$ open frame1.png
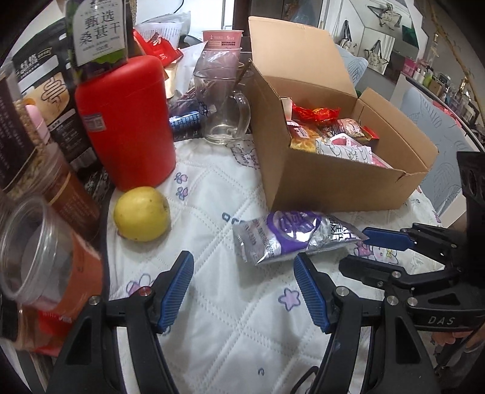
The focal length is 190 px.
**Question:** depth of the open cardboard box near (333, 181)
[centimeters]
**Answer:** About 15.9 centimeters.

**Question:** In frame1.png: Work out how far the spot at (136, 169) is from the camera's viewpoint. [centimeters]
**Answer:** About 18.1 centimeters.

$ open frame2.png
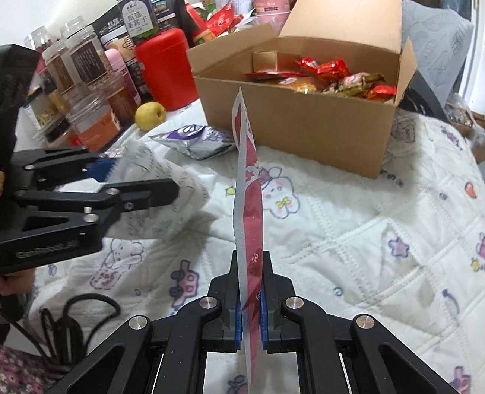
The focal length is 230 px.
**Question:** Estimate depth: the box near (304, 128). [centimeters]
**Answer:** About 21.5 centimeters.

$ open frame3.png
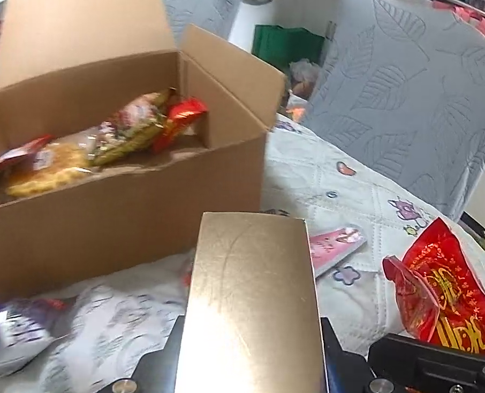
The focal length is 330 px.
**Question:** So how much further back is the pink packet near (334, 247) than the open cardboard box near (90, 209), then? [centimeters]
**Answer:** About 7.8 centimeters.

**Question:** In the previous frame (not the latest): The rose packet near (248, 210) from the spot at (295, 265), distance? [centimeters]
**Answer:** About 11.0 centimeters.

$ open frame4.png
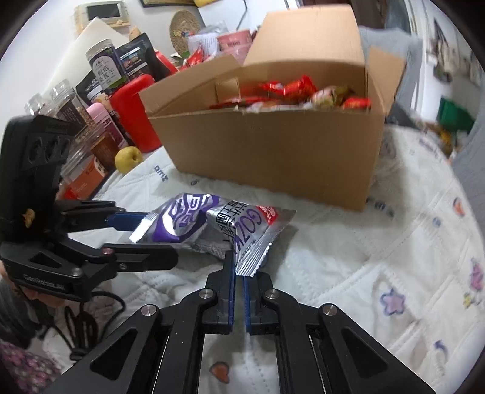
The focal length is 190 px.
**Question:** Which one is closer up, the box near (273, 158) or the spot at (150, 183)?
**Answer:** The box near (273, 158).

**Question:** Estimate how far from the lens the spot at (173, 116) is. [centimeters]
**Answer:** About 15.3 centimeters.

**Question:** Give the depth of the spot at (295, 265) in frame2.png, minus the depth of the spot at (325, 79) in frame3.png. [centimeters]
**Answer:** -50.3 centimeters.

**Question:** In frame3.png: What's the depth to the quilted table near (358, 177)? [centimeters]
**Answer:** About 33.2 centimeters.

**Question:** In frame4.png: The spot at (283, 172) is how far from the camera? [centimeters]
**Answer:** About 14.5 centimeters.

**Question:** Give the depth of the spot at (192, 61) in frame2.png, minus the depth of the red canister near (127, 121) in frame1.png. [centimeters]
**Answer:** 11.5 centimeters.

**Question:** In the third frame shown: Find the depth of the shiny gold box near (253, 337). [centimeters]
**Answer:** About 9.2 centimeters.

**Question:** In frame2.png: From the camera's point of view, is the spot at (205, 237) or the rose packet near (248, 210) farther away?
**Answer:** The spot at (205, 237).

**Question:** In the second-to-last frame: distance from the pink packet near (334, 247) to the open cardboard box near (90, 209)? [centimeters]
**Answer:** About 18.0 centimeters.

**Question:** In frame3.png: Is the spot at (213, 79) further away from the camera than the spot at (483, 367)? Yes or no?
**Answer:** Yes.

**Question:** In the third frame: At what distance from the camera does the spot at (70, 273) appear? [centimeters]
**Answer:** About 20.0 centimeters.

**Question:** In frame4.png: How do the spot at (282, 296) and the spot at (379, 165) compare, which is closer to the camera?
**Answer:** The spot at (282, 296).

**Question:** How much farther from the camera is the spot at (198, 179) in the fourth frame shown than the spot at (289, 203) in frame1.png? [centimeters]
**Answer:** 3.5 centimeters.

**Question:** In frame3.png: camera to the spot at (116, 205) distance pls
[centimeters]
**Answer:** About 18.1 centimeters.

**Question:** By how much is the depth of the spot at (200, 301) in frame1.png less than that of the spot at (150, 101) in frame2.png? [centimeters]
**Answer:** 35.7 centimeters.

